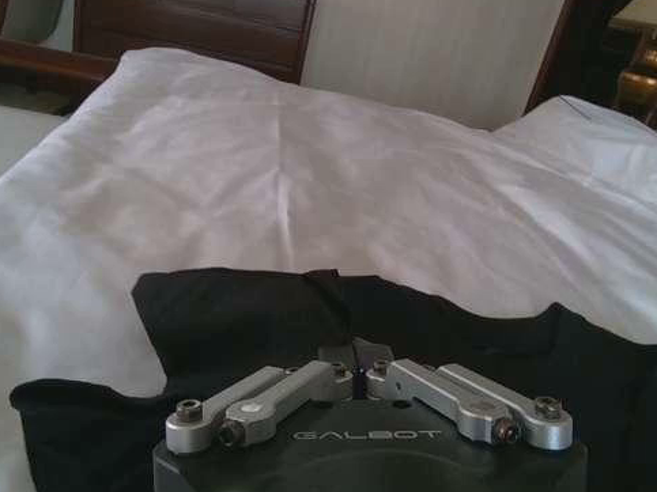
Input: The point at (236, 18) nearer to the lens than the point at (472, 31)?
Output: yes
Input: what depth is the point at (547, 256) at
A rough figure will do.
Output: 2 feet
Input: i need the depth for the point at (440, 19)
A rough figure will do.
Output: 11 feet
